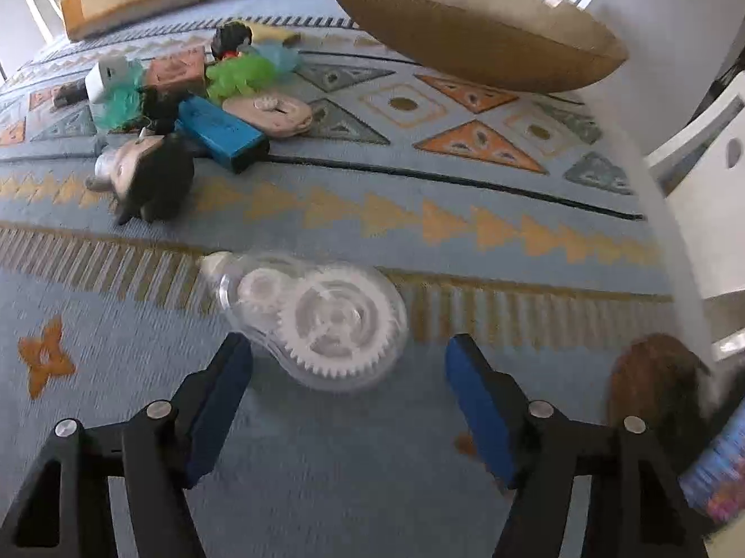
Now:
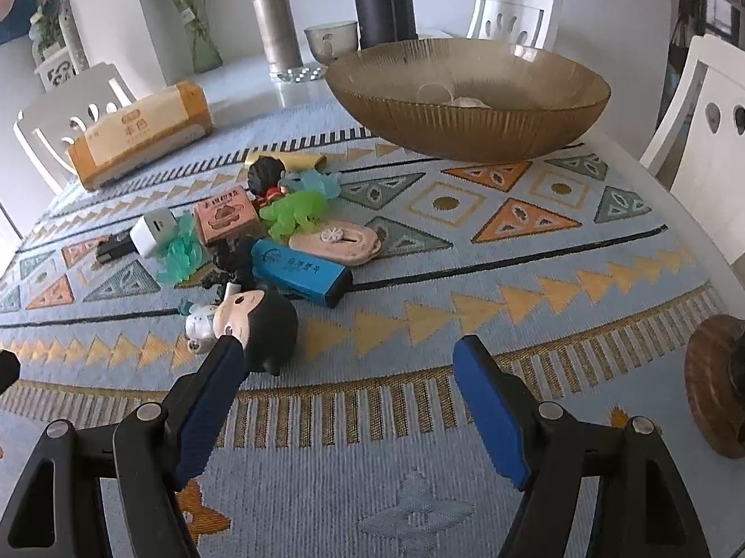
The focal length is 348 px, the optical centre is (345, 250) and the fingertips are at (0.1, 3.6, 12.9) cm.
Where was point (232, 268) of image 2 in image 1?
[155, 116]
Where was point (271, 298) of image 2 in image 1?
[167, 143]
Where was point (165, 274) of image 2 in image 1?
[103, 119]
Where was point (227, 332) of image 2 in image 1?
[118, 171]
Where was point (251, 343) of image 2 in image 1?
[132, 185]
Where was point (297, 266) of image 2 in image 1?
[217, 125]
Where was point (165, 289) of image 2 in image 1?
[100, 134]
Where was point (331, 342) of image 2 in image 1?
[222, 206]
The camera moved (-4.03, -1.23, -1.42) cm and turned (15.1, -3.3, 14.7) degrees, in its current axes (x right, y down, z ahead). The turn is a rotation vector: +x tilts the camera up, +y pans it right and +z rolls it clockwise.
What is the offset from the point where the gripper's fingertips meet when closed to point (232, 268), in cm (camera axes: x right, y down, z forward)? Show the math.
Same point in image 1: (155, 116)
Lens distortion: too large to triangulate
Depth ~ 19.1 cm
Right of the camera ~ -6.5 cm
Down from the camera ~ 1.0 cm
Offset = (right, down, depth) - fingertips = (-6.5, 1.0, 19.1) - (0.1, 3.6, 12.9) = (-6.6, -2.6, 6.2) cm
Between the fingers? no
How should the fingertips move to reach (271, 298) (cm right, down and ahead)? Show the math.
Same point in image 1: (167, 143)
Lens distortion: too large to triangulate
Depth ~ 15.5 cm
Right of the camera = (x - centre x) * depth / focal length = (271 - 345) * 15.5 / 348 = -3.3 cm
Down from the camera = (y - centre y) * depth / focal length = (298 - 250) * 15.5 / 348 = 2.1 cm
Offset = (right, down, depth) - fingertips = (-3.3, 2.1, 15.5) - (0.1, 3.6, 12.9) = (-3.4, -1.5, 2.6) cm
Between the fingers? no
